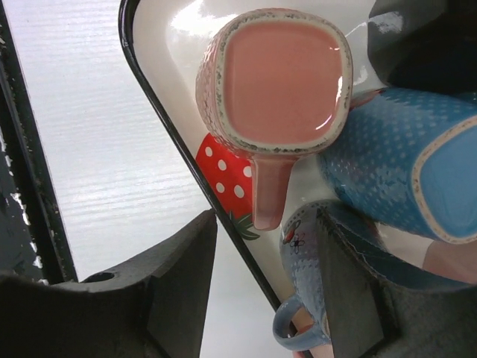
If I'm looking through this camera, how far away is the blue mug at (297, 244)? It's roughly 202 mm from the lens.
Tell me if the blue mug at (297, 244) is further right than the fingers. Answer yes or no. Yes.
